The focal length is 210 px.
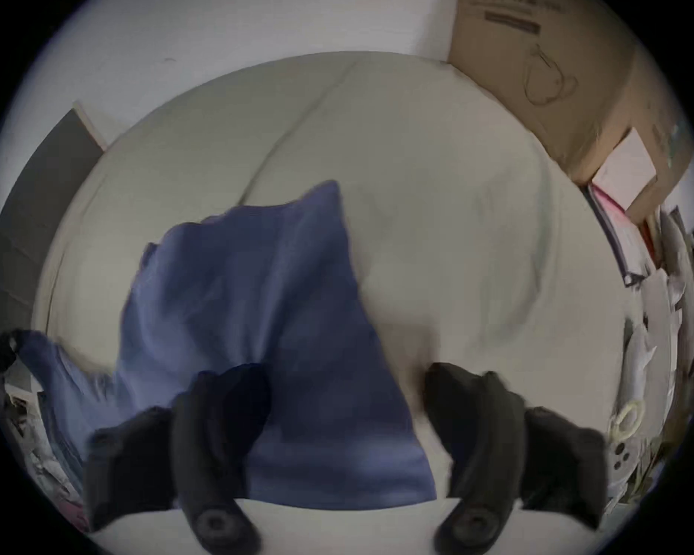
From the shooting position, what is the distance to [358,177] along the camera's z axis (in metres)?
0.131

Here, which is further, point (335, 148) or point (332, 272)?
point (335, 148)

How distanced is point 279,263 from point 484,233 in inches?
4.98

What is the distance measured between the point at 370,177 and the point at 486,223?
85 mm

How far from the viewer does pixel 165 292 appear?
9.8cm

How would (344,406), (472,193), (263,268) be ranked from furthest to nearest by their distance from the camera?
1. (472,193)
2. (263,268)
3. (344,406)

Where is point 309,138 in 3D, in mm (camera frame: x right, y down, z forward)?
(-31, -116, 150)

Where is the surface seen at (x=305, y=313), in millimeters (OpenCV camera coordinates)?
(-20, 17, 99)

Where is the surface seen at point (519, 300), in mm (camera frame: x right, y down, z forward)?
(105, 14, 101)

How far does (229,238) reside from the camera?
11.2 cm

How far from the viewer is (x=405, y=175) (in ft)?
0.437

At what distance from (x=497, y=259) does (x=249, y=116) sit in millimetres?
276

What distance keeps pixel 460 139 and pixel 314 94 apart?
18.0 centimetres

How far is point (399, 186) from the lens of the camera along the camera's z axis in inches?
5.07

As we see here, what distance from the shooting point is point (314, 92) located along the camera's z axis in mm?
196

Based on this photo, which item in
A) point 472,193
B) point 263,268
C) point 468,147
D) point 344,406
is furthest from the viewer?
point 468,147

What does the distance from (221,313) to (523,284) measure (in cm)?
18.0

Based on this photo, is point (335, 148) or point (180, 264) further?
point (335, 148)

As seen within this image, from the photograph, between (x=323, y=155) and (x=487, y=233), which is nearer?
(x=487, y=233)

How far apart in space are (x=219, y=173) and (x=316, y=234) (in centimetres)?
11.0

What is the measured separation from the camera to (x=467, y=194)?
0.129 m

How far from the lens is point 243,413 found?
0.071 meters

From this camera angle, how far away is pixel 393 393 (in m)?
0.086
